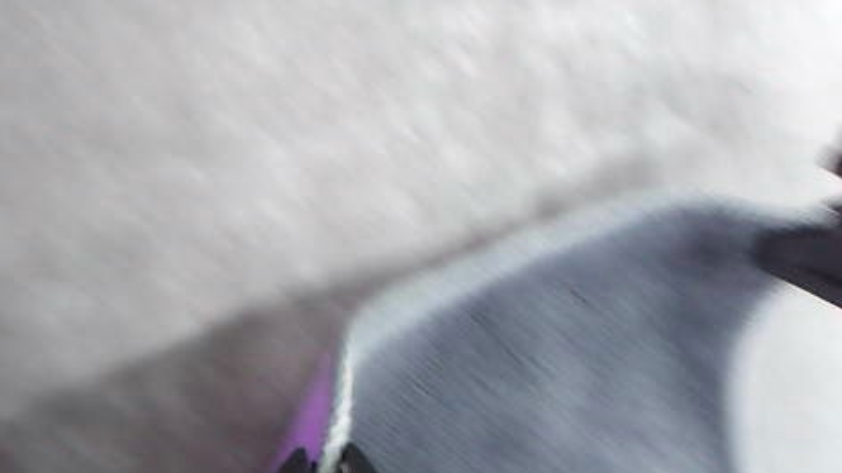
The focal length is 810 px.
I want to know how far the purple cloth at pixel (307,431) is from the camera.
0.157 m
